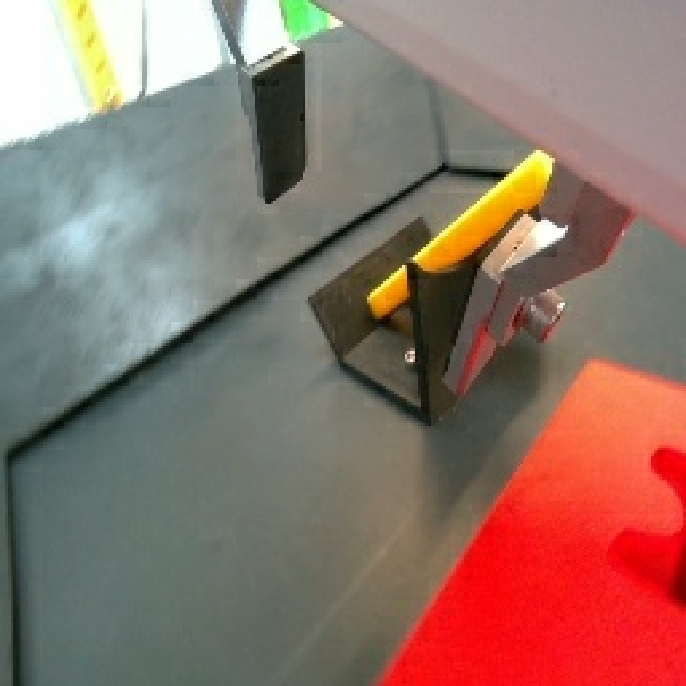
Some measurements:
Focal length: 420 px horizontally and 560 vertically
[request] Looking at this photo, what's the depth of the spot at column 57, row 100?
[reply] 48.2 cm, roughly.
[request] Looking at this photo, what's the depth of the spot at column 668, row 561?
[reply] 11.0 cm, roughly.
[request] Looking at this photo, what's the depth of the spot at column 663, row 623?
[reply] 10.1 cm, roughly.
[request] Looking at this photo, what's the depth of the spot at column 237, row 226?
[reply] 41.8 cm, roughly.
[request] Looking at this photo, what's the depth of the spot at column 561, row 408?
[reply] 15.4 cm, roughly.
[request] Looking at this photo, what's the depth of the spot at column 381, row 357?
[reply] 28.1 cm, roughly.
